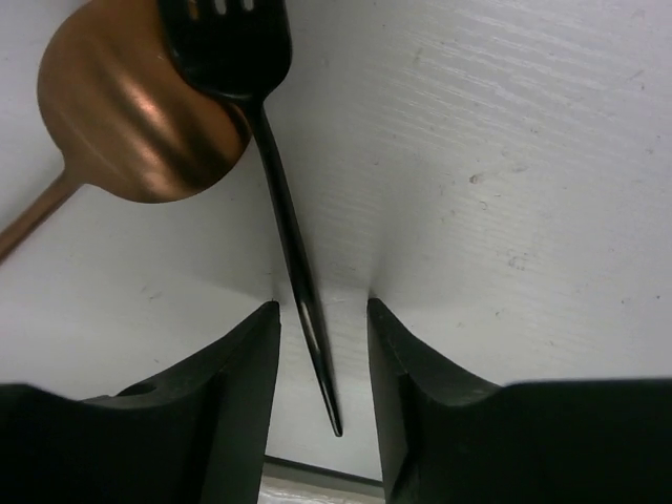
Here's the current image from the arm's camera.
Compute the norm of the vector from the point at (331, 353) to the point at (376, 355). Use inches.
The distance from the point at (331, 353) to the point at (376, 355) is 2.2 in.

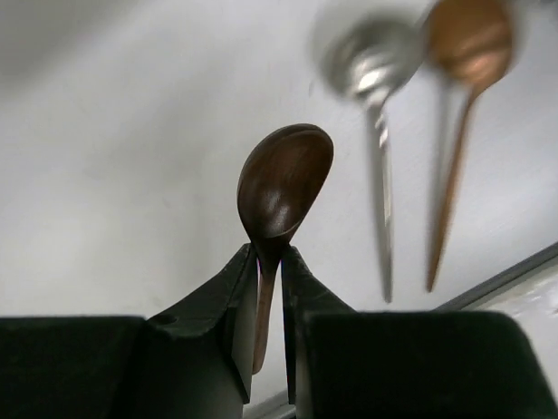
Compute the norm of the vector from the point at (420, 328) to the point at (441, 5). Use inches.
The distance from the point at (420, 328) to the point at (441, 5) is 7.8 in.

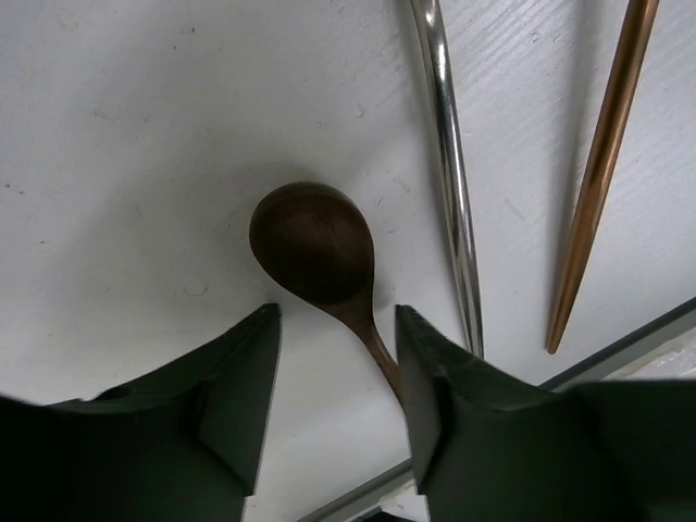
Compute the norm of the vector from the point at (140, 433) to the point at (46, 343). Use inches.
The distance from the point at (140, 433) to the point at (46, 343) is 4.5 in.

